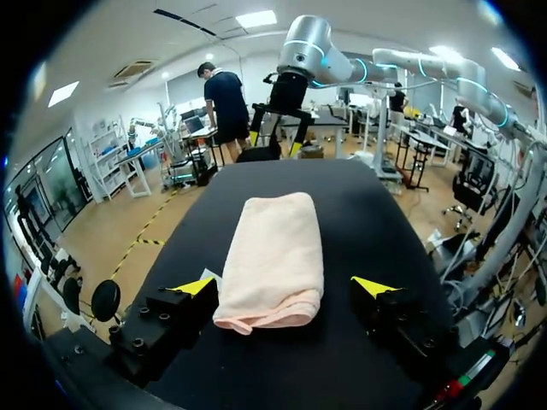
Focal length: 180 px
Input: How much more distant than point [345, 162] is point [156, 202]? (in m)
Output: 1.32 meters behind.
Input: How much more distant than point [194, 135] is point [397, 162]? (in m)
Output: 0.39 meters behind.
Input: How much more distant than point [158, 226] is point [206, 135]? (in m)
Output: 0.27 meters behind.
Input: Camera-to-point [197, 166] range? (in m)
Output: Approximately 2.26 meters.
Input: What is the distance between point [345, 162] and point [194, 135], measured point to point? (in m)
Output: Best guess: 1.95 meters.
Input: Point [397, 162] is how far from point [197, 166]? (in m)
Output: Close to 2.97 meters.
